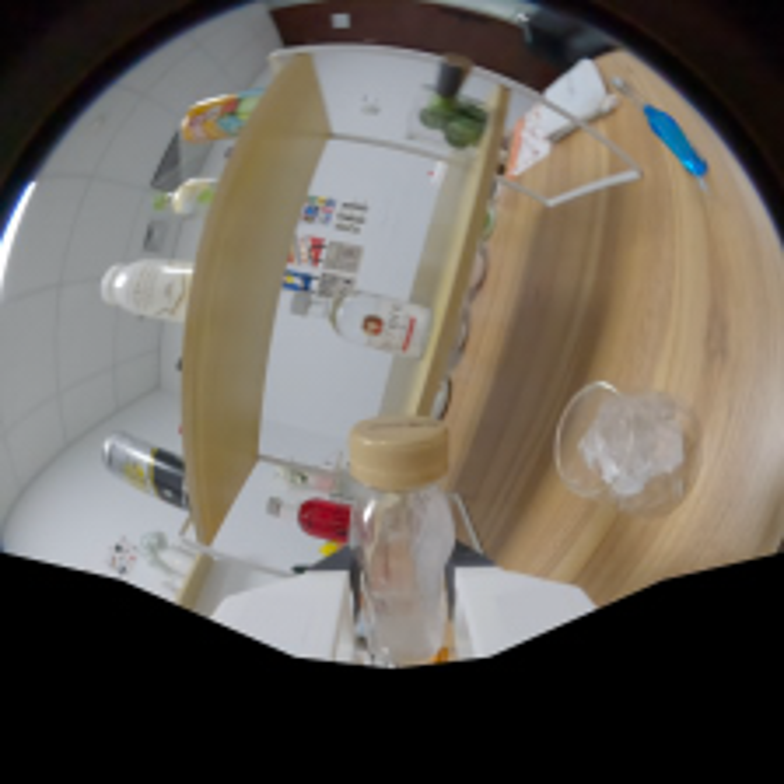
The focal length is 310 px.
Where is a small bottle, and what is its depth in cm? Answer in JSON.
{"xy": [379, 323], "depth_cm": 19.8}
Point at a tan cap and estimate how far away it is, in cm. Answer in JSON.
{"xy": [386, 453], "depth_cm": 8.7}
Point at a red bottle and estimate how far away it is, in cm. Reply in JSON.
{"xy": [320, 519], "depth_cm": 25.2}
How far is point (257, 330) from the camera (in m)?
0.305
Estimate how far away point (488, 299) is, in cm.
53.5
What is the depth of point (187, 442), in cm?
20.0
